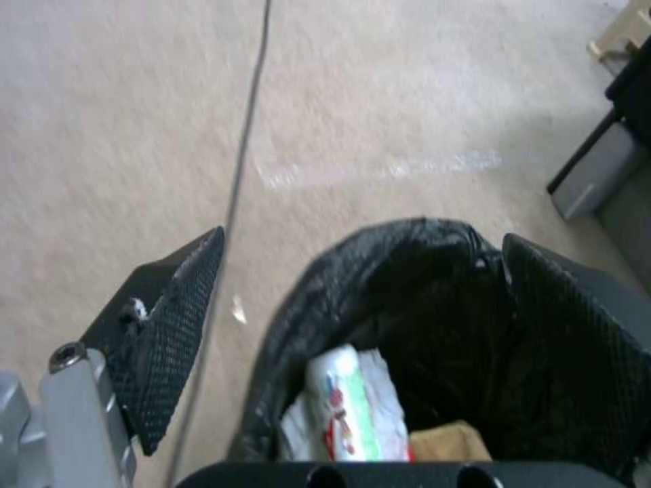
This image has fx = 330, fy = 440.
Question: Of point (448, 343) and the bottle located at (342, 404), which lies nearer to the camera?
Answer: the bottle located at (342, 404)

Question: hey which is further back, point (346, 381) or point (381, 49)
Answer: point (381, 49)

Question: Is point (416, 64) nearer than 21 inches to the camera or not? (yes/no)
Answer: no

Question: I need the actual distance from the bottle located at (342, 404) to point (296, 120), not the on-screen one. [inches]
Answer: about 18.1 inches

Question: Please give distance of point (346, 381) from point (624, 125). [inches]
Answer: about 26.3 inches

